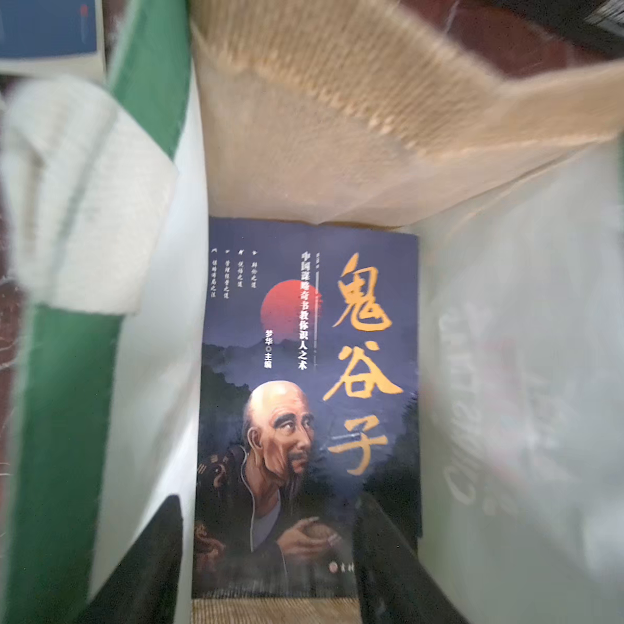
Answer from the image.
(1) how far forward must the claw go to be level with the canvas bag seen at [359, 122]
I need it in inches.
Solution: 2.1 inches
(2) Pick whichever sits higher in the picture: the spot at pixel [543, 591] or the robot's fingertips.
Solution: The robot's fingertips
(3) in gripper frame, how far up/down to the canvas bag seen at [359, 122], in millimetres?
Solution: 88 millimetres up
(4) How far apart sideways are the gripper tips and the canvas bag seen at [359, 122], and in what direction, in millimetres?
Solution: 27 millimetres right
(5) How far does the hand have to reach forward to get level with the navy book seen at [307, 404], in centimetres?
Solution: 10.5 centimetres
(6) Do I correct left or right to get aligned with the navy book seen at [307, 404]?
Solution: Right
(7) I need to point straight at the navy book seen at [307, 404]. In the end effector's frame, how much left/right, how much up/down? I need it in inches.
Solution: 1.0 inches right, 2.2 inches down
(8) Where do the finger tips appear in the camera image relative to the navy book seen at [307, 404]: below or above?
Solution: Below
